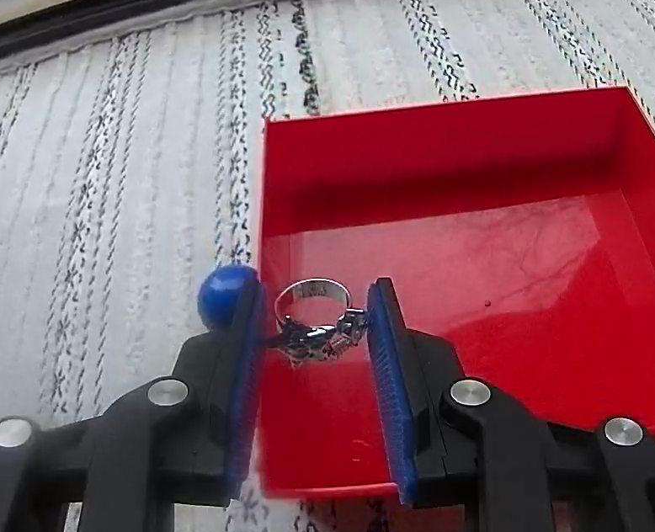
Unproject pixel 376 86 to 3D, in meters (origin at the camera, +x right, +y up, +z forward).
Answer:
(0.034, 0.120, 0.333)

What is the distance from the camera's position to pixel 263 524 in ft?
0.69

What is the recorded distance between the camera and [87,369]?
254 mm

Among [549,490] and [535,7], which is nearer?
[549,490]

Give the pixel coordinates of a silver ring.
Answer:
(315, 322)

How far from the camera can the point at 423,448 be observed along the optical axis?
0.08 metres

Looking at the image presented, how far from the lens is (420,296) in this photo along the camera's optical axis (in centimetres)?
25.5

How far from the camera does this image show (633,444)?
0.227ft

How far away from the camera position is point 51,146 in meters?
0.34

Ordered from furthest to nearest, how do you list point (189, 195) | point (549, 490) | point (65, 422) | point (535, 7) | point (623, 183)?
1. point (535, 7)
2. point (189, 195)
3. point (623, 183)
4. point (65, 422)
5. point (549, 490)

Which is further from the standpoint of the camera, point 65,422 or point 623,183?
point 623,183

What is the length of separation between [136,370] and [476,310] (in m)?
0.17

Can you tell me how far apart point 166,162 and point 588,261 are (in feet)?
0.86

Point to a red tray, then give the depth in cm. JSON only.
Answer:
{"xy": [445, 146], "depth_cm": 26.7}

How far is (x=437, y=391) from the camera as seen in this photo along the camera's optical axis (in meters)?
0.09

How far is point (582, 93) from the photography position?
0.24 meters

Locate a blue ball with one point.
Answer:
(228, 293)

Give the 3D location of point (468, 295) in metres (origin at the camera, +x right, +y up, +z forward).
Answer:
(0.070, -0.016, 0.253)

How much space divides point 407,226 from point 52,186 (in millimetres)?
240

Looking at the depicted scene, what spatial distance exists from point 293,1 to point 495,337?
12.55 inches
